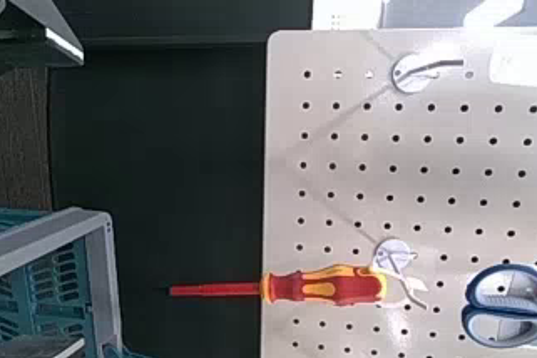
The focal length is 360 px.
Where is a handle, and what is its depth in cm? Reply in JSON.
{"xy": [343, 285], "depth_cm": 28.1}
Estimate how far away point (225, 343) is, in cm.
44.2
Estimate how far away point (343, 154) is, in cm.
35.4
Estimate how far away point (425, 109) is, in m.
0.333
